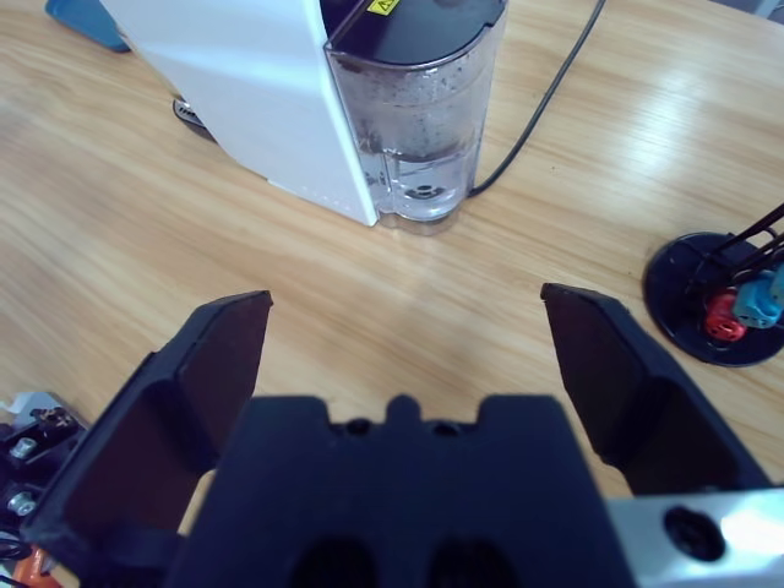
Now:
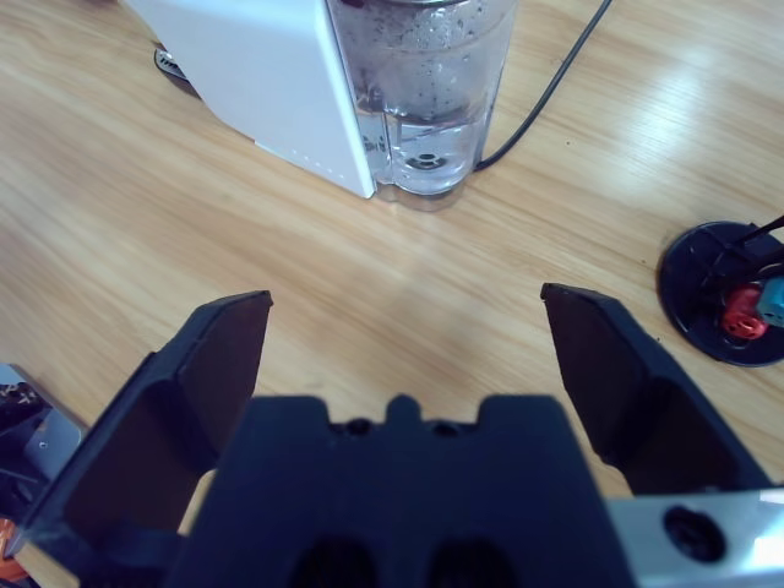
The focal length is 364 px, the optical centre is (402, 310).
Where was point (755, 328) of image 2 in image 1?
[734, 331]
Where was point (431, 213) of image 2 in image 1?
[430, 237]
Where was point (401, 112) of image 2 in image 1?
[398, 151]
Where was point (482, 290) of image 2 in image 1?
[480, 306]
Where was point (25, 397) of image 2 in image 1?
[62, 420]
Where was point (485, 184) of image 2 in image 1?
[478, 208]
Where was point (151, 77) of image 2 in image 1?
[170, 125]
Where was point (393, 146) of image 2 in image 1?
[393, 180]
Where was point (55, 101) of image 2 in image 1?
[82, 147]
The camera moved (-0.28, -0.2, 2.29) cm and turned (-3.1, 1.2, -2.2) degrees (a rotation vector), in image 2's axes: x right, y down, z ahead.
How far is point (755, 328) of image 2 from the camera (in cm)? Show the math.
In image 1: (734, 331)
Lens distortion: small
Corrected for the turn = (734, 331) rotated by (3.1, -1.2, 2.2) degrees = (719, 323)
Parallax in x = 719 − 755 = -36 px
Pixels from centre = 719 − 402 = 317 px
Depth = (focal length × move right − pixels from centre × move ahead) ÷ parallax = (364 × (-0.28) − 317 × 2.29) ÷ (-36) = (-101.92 − 725.93) ÷ (-36) = -827.85 ÷ (-36) = 23.0 cm
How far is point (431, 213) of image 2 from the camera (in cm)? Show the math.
In image 1: (430, 237)
Lens distortion: small
Corrected for the turn = (430, 237) rotated by (3.1, -1.2, 2.2) degrees = (426, 217)
Parallax in x = 426 − 431 = -5 px, too small to triangulate
Depth ≈ 30.4 cm
